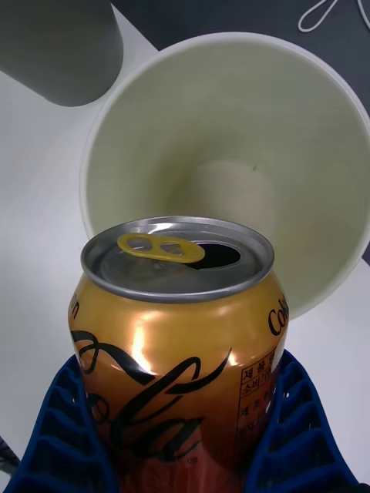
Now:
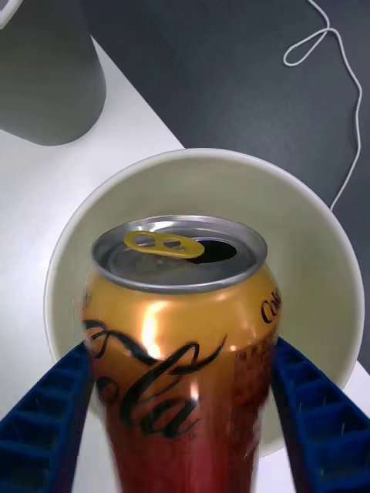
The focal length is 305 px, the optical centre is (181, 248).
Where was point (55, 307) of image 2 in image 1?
[89, 201]
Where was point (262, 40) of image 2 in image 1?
[275, 9]
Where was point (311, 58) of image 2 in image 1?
[328, 20]
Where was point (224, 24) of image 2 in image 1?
out of view
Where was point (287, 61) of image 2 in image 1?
[302, 27]
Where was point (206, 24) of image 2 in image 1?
[217, 1]
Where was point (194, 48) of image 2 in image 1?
[207, 27]
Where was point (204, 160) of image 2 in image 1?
[215, 47]
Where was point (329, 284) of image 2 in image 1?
[347, 161]
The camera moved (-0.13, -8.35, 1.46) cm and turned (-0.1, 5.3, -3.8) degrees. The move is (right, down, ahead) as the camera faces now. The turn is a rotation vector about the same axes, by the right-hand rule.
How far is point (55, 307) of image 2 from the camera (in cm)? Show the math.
Same point in image 1: (89, 201)
Lens distortion: small
Without the rotation = (89, 201) rotated by (0.1, -5.3, 3.8) degrees = (61, 192)
Disparity in y = 192 - 307 = -115 px
Pixels from centre = 192 - 248 = -56 px
Depth = (focal length * move down - pixels from centre * move ahead) / disparity = (305 * (-8.35) - (-56) * 1.46) / (-115) = (-2546.75 - (-81.76)) / (-115) = -2464.99 / (-115) = 21.4 cm
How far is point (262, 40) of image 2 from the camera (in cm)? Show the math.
Same point in image 1: (275, 9)
Lens distortion: too large to triangulate
Depth ~ 110.0 cm
